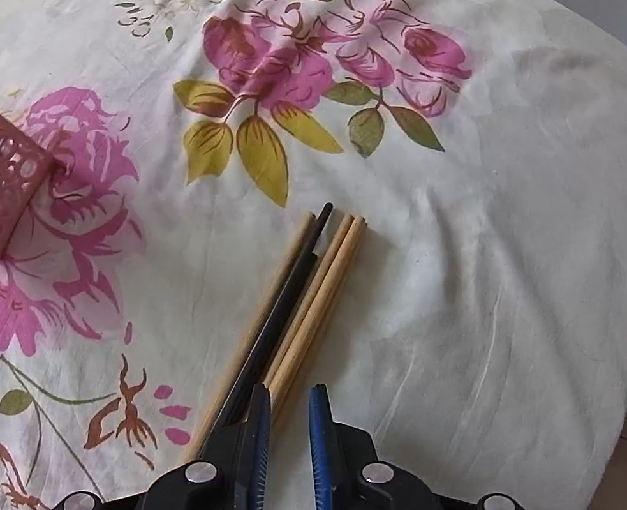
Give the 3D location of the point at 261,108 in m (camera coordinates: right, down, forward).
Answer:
(-0.024, -0.070, 0.177)

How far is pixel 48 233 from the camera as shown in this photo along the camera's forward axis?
16.7cm

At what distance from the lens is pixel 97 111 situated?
185 mm

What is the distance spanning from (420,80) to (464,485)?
185mm

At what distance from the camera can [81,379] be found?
0.148 m

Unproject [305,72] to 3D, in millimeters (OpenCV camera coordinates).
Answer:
(-3, -92, 183)

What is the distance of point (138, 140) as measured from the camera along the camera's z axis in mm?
177

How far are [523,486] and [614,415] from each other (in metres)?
0.058

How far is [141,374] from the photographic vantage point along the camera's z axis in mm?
148

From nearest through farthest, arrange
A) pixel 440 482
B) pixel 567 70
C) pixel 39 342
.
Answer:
pixel 440 482, pixel 39 342, pixel 567 70

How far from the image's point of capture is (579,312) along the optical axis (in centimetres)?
14.7

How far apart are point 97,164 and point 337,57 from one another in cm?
13.3

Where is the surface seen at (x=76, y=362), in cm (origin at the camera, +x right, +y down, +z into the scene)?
(-10.7, 4.6, 15.0)

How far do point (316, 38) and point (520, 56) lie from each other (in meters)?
0.115

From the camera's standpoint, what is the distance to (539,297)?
15.0 cm

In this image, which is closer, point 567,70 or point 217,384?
point 217,384

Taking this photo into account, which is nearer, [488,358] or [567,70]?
[488,358]

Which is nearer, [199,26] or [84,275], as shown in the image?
[84,275]

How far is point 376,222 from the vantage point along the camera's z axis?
0.528 feet

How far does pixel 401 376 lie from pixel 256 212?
3.50 inches

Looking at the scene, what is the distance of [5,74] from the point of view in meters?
0.203

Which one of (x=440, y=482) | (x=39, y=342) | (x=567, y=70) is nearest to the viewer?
(x=440, y=482)
